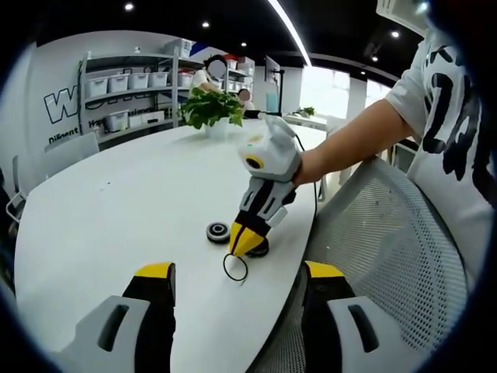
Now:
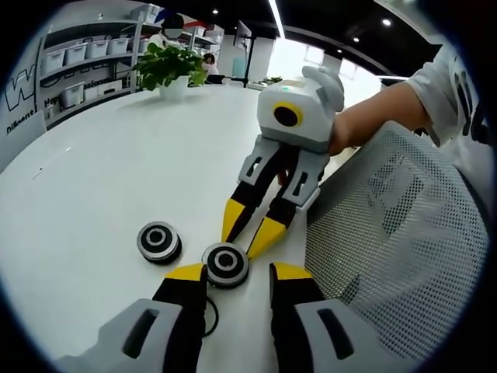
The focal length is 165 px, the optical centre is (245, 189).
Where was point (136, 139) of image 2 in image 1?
[194, 172]
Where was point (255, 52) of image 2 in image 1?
[285, 84]
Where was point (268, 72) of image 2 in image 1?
[300, 102]
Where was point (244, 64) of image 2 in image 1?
[276, 98]
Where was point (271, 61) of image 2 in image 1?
[302, 90]
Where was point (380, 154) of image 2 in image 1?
[361, 179]
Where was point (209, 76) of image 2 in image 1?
[245, 111]
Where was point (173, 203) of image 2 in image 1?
[227, 215]
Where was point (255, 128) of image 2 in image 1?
hidden
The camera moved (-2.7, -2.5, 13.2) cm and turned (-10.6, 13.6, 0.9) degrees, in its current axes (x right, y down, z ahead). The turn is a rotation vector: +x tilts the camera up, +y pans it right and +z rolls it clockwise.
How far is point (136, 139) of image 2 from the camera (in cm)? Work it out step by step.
In image 1: (194, 172)
Lens distortion: too large to triangulate
Depth ≈ 30.8 cm
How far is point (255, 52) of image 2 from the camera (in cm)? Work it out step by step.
In image 1: (285, 84)
Lens distortion: too large to triangulate
Depth ≈ 390.9 cm
